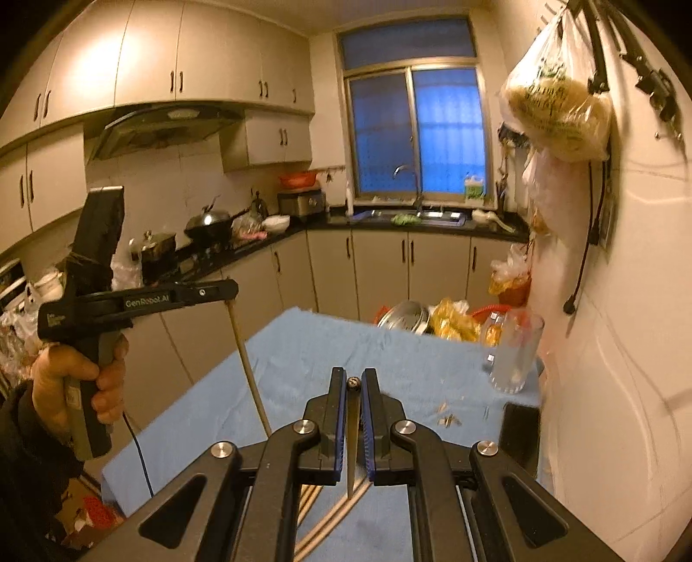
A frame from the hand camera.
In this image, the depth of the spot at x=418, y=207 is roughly 1.756 meters.
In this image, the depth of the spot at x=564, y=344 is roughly 0.558 meters.
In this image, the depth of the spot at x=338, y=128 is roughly 1.848 meters.
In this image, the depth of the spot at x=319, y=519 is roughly 0.275 meters.
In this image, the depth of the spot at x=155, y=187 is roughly 1.189 meters.
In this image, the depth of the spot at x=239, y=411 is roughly 0.462 meters.
